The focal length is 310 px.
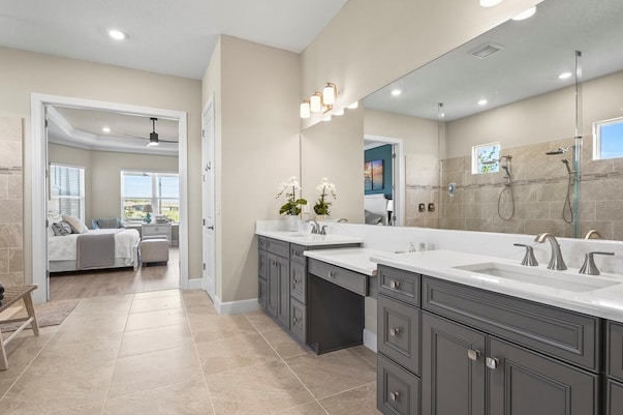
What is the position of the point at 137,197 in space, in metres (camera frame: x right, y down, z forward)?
(-4.88, -0.29, 8.75)

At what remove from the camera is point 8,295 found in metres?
2.32

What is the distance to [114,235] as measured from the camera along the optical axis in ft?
17.4

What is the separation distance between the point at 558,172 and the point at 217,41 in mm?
3336

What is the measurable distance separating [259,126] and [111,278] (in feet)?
11.7

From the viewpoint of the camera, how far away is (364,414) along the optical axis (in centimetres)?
170

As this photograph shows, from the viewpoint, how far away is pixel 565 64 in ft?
4.60

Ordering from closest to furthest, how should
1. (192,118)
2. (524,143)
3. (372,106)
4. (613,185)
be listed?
(613,185), (524,143), (372,106), (192,118)

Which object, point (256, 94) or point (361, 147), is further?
point (256, 94)

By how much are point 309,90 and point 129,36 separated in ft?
6.45

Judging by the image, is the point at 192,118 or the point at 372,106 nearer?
the point at 372,106

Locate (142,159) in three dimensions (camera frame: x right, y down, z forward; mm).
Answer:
(-4755, -1335, 8726)

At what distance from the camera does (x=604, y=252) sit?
1.26 metres

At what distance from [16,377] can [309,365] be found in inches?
76.3

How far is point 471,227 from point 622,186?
2.18 feet

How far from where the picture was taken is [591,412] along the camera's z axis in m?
0.82

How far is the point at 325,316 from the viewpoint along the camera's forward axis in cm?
242

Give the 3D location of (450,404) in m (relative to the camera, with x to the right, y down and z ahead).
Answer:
(0.53, 0.75, 1.21)

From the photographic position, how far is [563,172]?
55.1 inches

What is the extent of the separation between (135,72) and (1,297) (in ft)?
9.93

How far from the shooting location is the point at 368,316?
254cm

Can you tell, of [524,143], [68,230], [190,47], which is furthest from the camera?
[68,230]

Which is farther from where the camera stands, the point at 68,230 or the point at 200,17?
the point at 68,230
